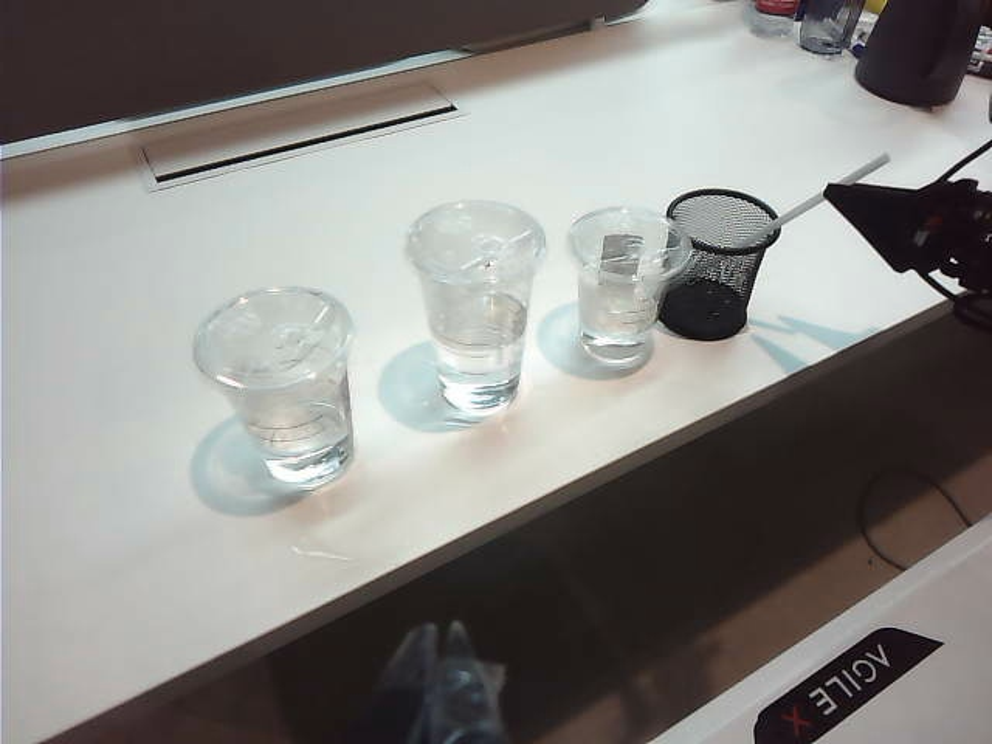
depth of the small cup at <270, 347>:
17.2 inches.
the small cup at <270, 347> longest visible dimension:
5.3 inches.
the small cup at <270, 347> grip opening:
3.2 inches.
